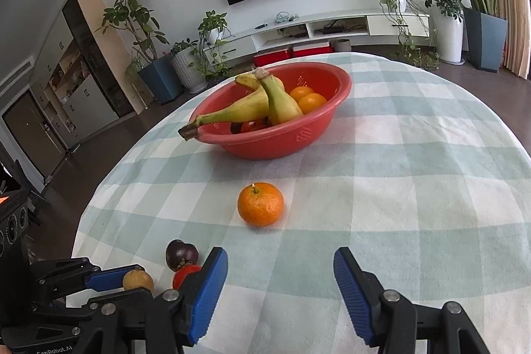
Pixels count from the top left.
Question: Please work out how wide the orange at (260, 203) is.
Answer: 3.7 cm

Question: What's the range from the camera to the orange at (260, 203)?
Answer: 17.4 cm

